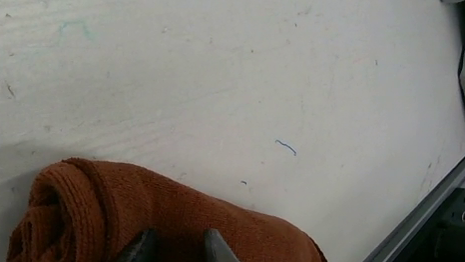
lateral move to align with the rust-brown towel at pixel (105, 208) - 2.4 centimeters to the left.
the rail at pixel (414, 228) depth - 40.3 centimeters.
depth at the rust-brown towel at pixel (105, 208) - 12.9 centimeters.
the rail at pixel (414, 228) L-R distance from jaws - 23.2 centimeters to the right.
